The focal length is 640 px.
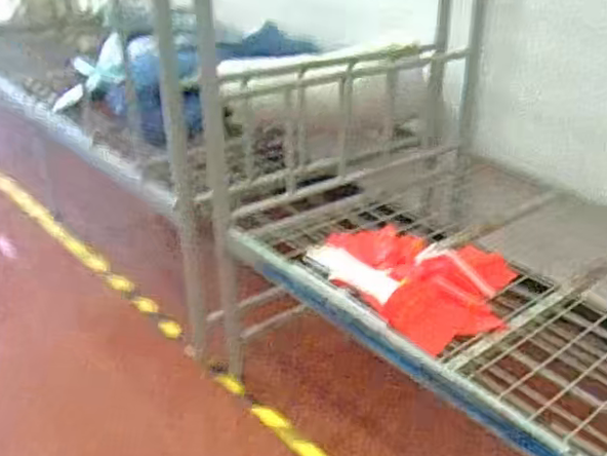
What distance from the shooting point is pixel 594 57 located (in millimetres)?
1685

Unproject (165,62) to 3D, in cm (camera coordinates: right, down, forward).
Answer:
(-28.5, -35.3, 149.2)

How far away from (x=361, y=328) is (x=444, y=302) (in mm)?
180

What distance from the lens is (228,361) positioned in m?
1.72

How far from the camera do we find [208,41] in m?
1.41

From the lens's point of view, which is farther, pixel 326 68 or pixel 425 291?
pixel 326 68

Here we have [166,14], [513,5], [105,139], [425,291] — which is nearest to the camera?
[425,291]

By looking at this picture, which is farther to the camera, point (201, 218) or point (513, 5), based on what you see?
point (513, 5)

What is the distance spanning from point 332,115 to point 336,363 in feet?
2.11

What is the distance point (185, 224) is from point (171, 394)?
48.2 cm

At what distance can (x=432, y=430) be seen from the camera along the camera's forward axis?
4.933ft

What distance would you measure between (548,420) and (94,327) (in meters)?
1.66

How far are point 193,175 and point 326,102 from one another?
1.259 ft

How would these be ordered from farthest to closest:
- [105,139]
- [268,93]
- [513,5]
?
[105,139] → [513,5] → [268,93]

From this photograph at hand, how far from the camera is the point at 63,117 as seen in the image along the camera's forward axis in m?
2.21

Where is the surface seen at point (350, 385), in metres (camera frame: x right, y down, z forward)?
(0.121, 0.403, 1.615)

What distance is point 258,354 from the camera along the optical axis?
1.69 m

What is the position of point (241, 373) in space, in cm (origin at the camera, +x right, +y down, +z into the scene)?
(-15.6, 38.1, 170.2)

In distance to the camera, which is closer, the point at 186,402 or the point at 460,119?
the point at 186,402

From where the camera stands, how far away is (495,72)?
189.2 cm

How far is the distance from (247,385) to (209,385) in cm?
14.0

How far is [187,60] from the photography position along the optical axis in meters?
1.56

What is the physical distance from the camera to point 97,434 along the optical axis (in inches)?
67.10
